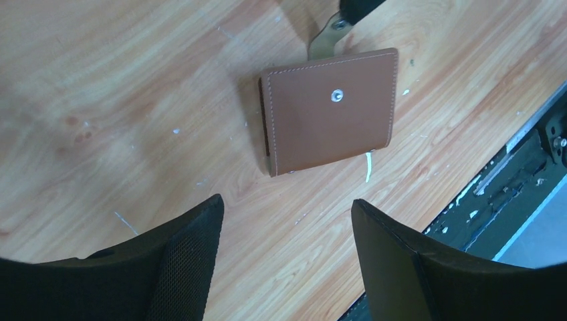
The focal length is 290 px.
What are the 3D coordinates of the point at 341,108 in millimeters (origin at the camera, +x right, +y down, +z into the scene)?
(38, -39, 208)

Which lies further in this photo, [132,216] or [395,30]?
[395,30]

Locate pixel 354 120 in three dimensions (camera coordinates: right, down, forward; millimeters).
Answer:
(49, -32, 216)

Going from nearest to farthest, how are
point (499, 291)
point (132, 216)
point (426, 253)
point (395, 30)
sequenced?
point (499, 291), point (426, 253), point (132, 216), point (395, 30)

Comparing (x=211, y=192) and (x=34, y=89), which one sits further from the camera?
(x=211, y=192)

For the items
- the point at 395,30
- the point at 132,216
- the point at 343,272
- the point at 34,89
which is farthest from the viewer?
the point at 343,272

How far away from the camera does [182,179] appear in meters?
0.201

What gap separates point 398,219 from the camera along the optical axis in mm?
288

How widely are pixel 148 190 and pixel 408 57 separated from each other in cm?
23.2

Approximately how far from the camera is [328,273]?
0.269m

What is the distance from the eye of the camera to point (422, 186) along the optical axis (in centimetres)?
28.9

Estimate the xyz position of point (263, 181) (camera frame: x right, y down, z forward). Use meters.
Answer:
(-0.020, 0.014, 0.224)

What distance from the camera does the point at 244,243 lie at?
0.754 ft

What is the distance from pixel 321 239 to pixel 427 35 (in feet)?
0.662

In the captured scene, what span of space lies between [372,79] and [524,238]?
0.341 metres

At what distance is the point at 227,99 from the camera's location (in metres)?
0.199

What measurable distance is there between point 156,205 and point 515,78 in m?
0.370

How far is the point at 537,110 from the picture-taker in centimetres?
33.4

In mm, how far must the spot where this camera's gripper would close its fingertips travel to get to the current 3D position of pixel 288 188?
84

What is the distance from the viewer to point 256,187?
0.223m

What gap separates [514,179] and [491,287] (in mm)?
379

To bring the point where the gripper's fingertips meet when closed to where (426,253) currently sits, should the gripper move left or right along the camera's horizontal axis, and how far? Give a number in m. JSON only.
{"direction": "right", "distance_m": 0.037}

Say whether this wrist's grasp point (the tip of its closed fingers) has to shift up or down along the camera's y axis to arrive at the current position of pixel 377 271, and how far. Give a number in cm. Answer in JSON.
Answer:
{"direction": "down", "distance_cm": 2.0}

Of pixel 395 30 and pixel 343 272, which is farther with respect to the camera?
pixel 343 272

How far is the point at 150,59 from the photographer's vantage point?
17.7 cm

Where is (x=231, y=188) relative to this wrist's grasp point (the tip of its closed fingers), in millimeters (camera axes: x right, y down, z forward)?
(-42, 0, 66)

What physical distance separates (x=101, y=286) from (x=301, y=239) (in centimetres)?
20.7
